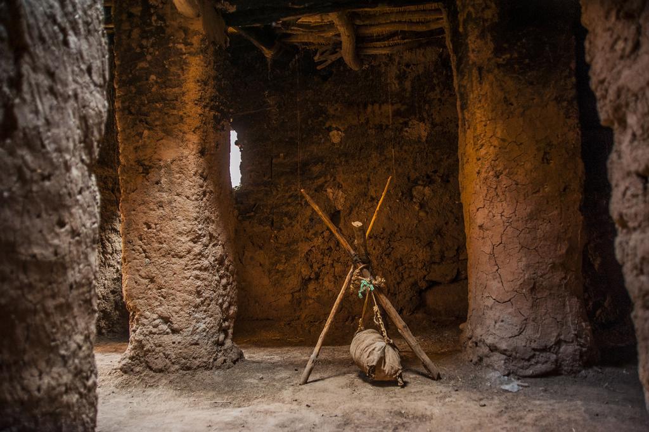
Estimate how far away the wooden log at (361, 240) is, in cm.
357.4
